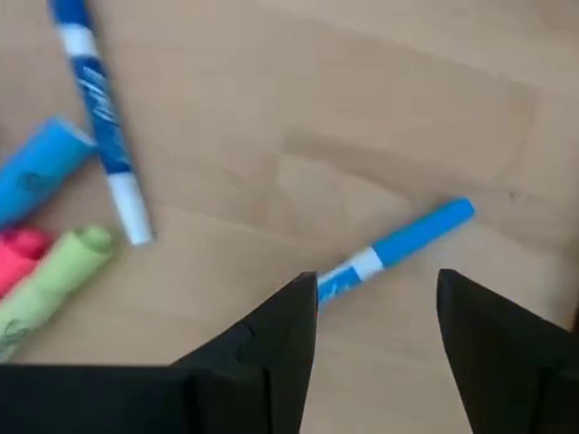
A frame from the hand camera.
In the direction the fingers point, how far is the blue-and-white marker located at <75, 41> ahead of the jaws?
I'd say 6.9 cm.
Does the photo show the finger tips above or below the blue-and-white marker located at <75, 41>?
In the photo, the finger tips are below the blue-and-white marker located at <75, 41>.
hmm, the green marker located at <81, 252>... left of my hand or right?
Hmm, left.
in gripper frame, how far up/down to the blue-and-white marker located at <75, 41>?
Move the gripper 6.8 cm up.
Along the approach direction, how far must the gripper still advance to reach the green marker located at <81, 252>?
Looks like 3.8 cm.
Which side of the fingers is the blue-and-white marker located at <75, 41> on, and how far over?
11.3 cm left.
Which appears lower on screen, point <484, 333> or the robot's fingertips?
In the camera image, point <484, 333> appears lower than the robot's fingertips.
